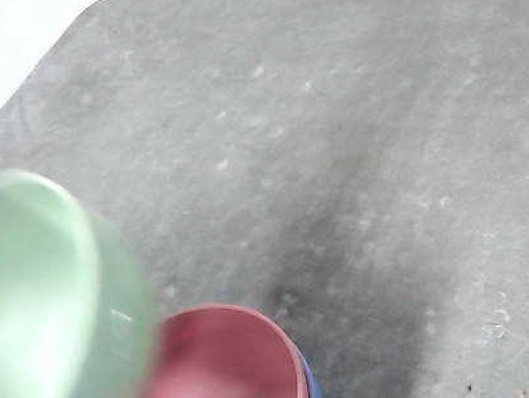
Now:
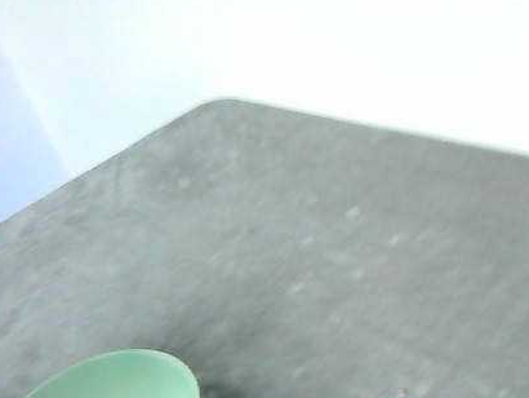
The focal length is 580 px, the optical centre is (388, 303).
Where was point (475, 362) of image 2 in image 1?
[410, 180]
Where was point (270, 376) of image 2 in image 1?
[219, 256]
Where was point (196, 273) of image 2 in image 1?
[123, 183]
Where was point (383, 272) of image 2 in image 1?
[303, 121]
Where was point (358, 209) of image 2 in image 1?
[264, 67]
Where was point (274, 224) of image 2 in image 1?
[184, 109]
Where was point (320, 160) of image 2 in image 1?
[214, 28]
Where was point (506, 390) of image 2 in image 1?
[445, 196]
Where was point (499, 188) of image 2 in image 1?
out of view
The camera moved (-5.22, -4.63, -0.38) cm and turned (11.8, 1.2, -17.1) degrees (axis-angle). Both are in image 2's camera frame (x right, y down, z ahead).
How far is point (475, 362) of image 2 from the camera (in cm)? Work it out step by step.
Match in image 1: (410, 180)
Lens distortion: small
With the camera's turn undone = (410, 180) rotated by (-11.8, -1.2, 17.1) degrees = (415, 309)
Parallax in x = 415 - 475 = -60 px
Pixels from centre = 415 - 388 = 27 px
Depth = (focal length * move right - pixels from centre * move ahead) / parallax = (580 * (-5.22) - 27 * (-0.38)) / (-60) = (-3027.6 - (-10.26)) / (-60) = -3017.34 / (-60) = 50.3 cm
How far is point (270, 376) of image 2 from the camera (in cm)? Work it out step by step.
Match in image 1: (219, 256)
Lens distortion: small
With the camera's turn undone = (219, 256) rotated by (-11.8, -1.2, 17.1) degrees = (210, 324)
Parallax in x = 210 - 270 = -60 px
Pixels from centre = 210 - 388 = -178 px
Depth = (focal length * move right - pixels from centre * move ahead) / parallax = (580 * (-5.22) - (-178) * (-0.38)) / (-60) = (-3027.6 - 67.64) / (-60) = -3095.24 / (-60) = 51.6 cm
